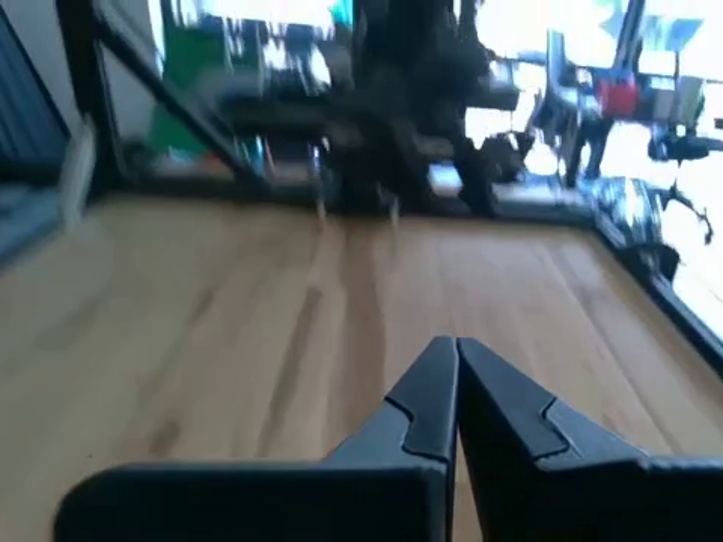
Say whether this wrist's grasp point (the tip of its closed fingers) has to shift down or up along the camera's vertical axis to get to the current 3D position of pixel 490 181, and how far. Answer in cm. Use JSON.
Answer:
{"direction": "up", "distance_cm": 8.7}

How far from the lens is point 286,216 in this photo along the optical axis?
714mm

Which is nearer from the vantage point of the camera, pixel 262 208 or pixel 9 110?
pixel 262 208

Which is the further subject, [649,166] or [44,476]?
[649,166]

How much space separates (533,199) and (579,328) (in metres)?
0.352

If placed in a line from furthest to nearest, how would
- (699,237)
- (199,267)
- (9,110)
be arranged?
(699,237) → (9,110) → (199,267)

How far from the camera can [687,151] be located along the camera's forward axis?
2800mm

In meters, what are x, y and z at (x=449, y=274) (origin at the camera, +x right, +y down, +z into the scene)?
(0.108, 0.004, 0.583)

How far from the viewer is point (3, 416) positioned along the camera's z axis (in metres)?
0.371

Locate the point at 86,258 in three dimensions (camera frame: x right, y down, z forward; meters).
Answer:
(-0.303, -0.014, 0.578)

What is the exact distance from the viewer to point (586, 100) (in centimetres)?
241.0

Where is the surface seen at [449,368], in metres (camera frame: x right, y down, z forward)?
(0.016, 0.017, 0.086)

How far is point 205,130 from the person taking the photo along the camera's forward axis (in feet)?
2.283

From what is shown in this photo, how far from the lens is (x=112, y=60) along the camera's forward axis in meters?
0.678

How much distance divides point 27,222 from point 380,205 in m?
0.448

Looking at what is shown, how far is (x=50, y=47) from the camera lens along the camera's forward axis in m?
2.731

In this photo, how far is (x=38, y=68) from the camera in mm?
2778

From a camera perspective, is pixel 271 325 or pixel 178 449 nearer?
pixel 178 449

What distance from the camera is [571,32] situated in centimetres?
296.2

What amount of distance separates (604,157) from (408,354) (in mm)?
3302

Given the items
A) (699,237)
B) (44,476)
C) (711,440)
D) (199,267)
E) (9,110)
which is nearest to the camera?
(44,476)

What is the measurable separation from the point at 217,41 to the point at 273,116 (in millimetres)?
2416

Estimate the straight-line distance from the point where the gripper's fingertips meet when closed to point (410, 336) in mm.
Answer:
368

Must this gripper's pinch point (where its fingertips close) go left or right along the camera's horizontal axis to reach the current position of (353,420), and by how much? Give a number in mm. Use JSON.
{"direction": "left", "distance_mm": 28}

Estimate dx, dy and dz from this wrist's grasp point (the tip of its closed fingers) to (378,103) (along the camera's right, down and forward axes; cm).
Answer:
(-0.8, -14.6, 26.3)

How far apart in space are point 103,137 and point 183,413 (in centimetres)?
48.8

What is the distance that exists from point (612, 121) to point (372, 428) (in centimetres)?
262.5
